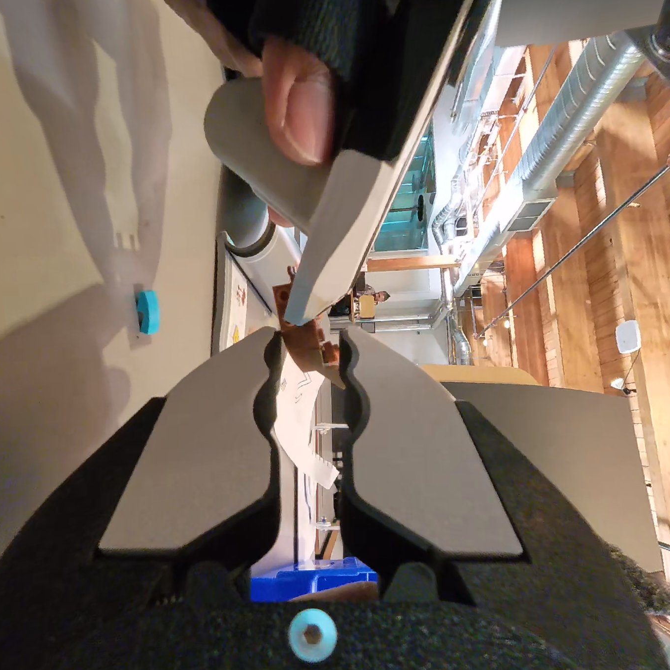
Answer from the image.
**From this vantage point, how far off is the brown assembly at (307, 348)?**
Close to 5.5 in.

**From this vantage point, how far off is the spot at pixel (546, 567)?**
Close to 2.4 in.

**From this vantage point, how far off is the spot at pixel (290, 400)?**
Close to 16.5 in.

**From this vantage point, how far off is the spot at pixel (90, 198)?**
Close to 5.0 in.

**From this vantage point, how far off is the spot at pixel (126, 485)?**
Close to 2.7 in.

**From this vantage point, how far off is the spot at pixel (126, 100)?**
Close to 6.0 in.

